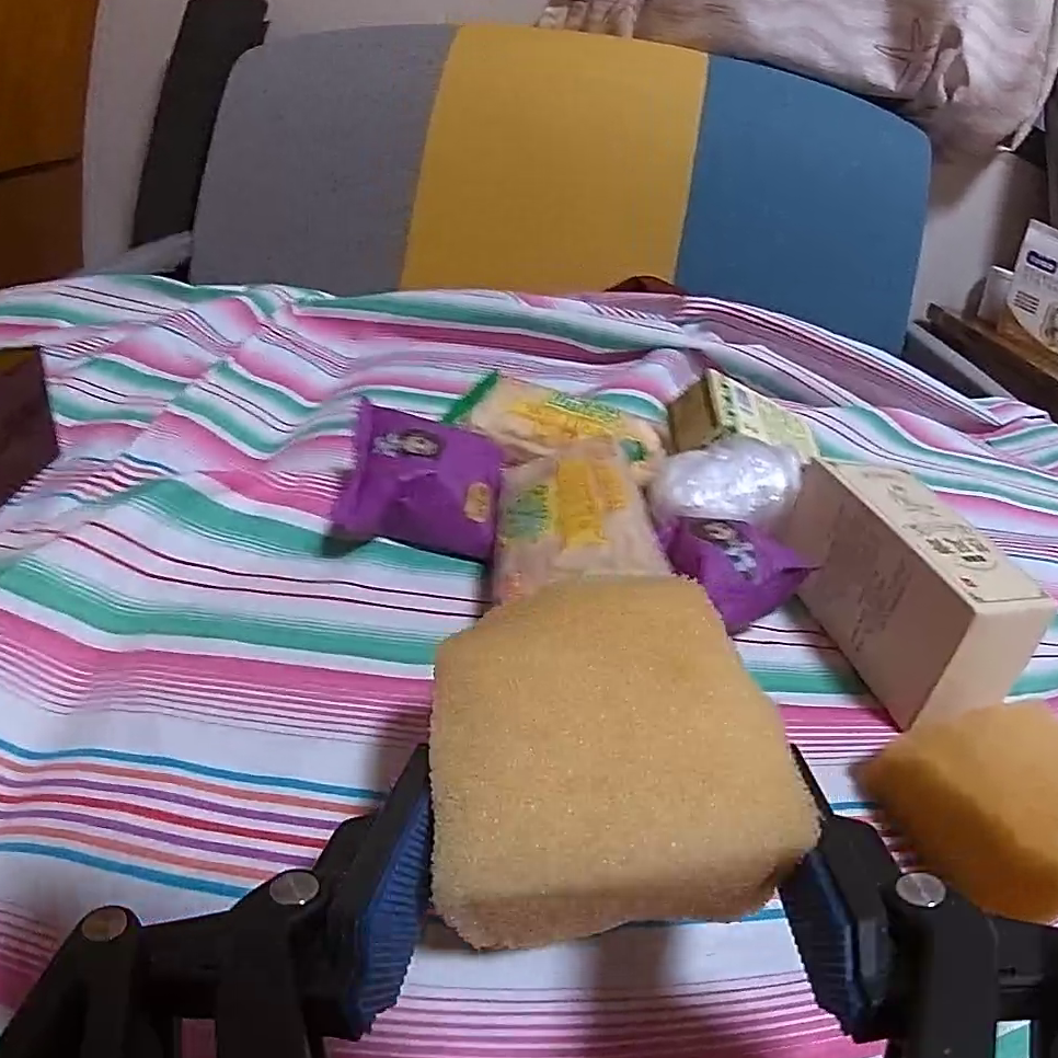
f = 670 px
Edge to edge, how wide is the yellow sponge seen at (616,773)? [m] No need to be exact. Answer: Around 0.06 metres, I'd say.
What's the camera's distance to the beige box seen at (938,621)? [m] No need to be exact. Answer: Approximately 0.19 metres.
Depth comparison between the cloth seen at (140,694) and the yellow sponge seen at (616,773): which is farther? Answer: The cloth is the farther one.
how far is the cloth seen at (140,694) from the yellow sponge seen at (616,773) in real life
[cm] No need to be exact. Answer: The distance is about 14 centimetres.
